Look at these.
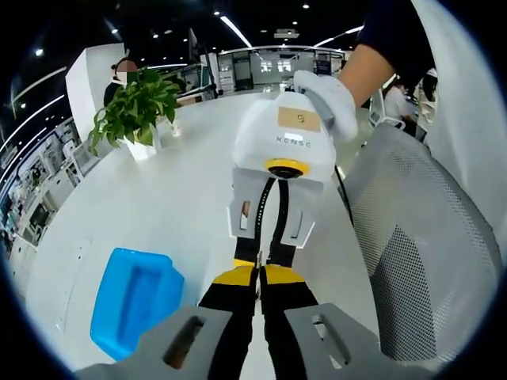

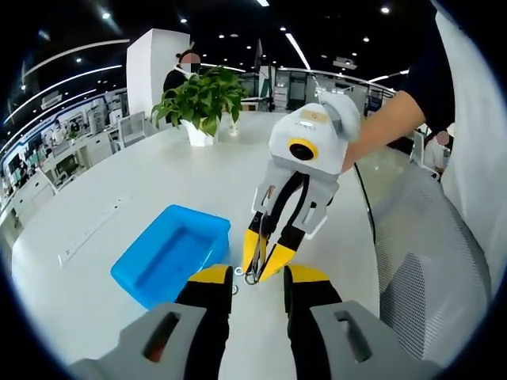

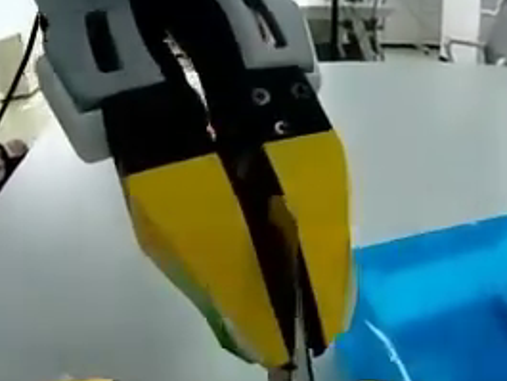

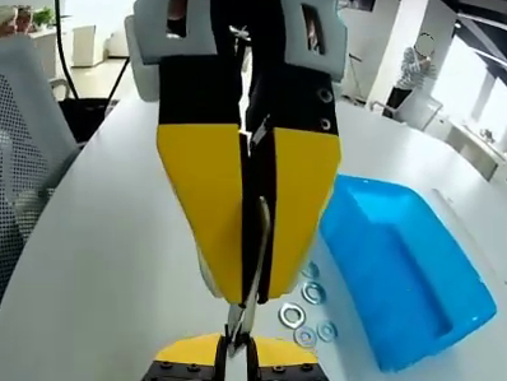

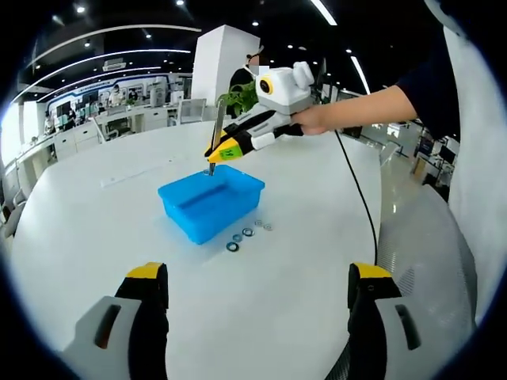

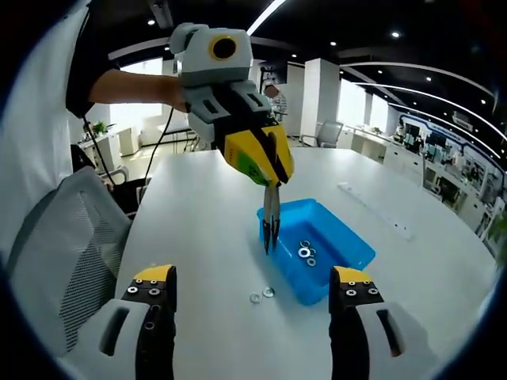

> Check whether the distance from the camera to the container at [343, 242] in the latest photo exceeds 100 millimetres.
Yes
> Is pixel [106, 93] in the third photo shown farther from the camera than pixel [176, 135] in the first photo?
No
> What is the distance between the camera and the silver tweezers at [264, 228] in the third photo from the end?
~68 millimetres
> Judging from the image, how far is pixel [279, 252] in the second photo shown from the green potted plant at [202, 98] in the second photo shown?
~538 millimetres
